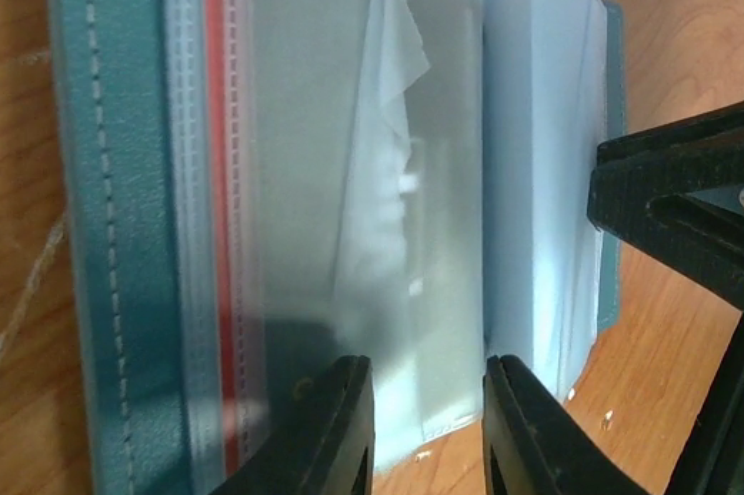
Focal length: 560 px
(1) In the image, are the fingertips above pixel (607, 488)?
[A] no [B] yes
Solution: B
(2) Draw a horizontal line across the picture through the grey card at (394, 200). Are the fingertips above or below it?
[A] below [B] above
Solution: A
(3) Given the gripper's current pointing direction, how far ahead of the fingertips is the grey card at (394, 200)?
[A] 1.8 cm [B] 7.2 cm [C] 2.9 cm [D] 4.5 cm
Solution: A
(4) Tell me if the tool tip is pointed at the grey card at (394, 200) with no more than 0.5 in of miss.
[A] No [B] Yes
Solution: A
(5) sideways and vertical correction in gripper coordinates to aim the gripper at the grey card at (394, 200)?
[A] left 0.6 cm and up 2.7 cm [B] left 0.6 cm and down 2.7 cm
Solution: A
